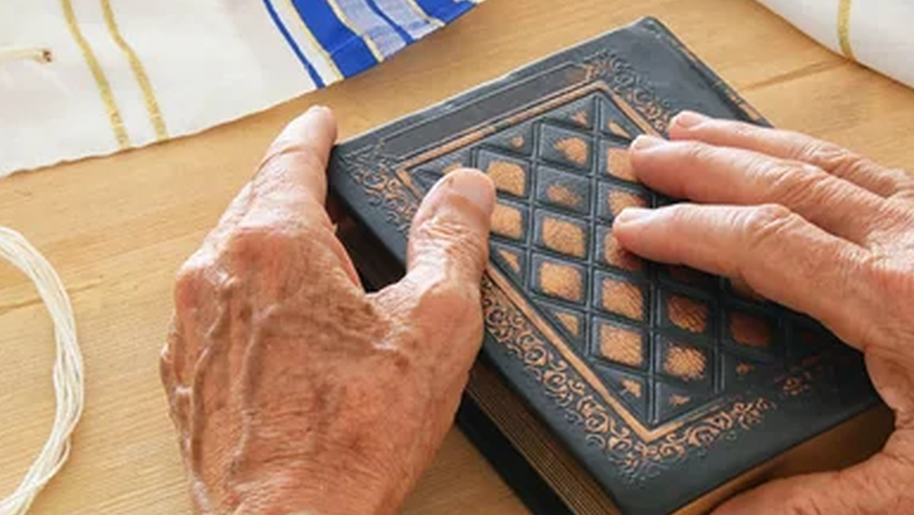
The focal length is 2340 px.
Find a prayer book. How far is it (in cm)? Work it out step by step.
Position in the image: (611, 319)
Opposite edges: (473, 91), (720, 499)
Apparent span = √((720 - 473)² + (499 - 91)²) = 477 px
Real span ≈ 14.5 cm
Distance = focal length × real span / apparent span = 2340 × 14.5 / 477 = 71.1 cm
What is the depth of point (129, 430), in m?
0.731
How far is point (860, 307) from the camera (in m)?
0.696
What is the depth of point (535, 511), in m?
0.714
